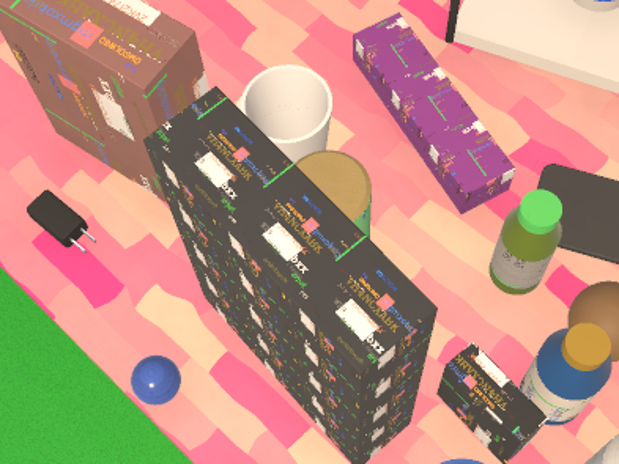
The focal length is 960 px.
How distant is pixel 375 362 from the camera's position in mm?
510

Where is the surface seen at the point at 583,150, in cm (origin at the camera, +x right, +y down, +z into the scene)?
(24.1, -7.2, 85.7)

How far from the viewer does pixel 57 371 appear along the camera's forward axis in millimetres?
1703

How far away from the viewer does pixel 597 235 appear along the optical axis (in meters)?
0.814

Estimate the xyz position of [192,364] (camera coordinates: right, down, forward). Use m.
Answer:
(-0.096, 0.109, 0.789)

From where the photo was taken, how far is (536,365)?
699 millimetres

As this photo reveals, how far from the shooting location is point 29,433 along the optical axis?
5.440 feet

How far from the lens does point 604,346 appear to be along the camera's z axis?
0.649 m

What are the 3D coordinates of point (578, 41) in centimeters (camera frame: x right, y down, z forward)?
(24.5, -17.3, 88.5)

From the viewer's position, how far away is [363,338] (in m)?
0.513

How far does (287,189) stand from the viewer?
1.810 ft

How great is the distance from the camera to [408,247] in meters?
0.825
